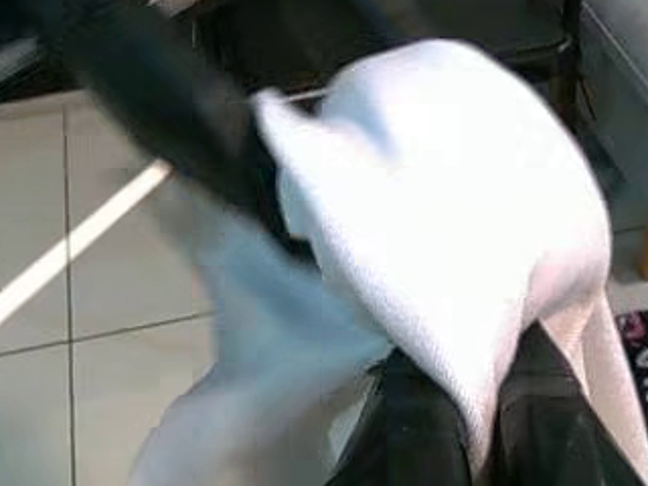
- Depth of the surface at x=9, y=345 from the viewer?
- Approx. 109 cm
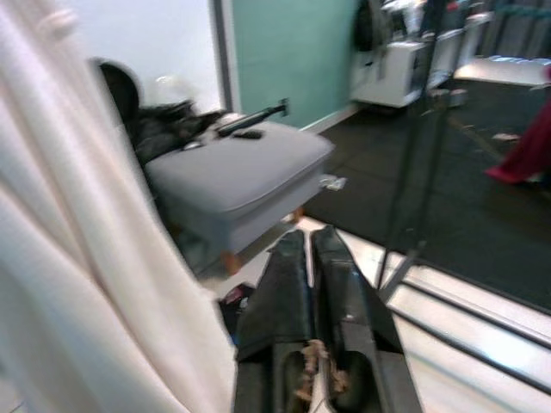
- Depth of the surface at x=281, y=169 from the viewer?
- Approx. 99 cm
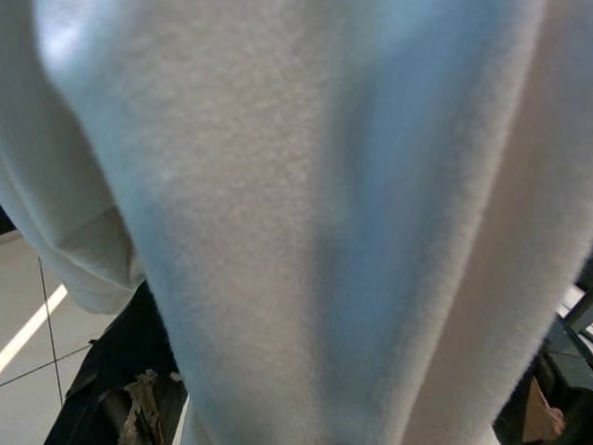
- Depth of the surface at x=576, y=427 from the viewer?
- Approx. 7 cm
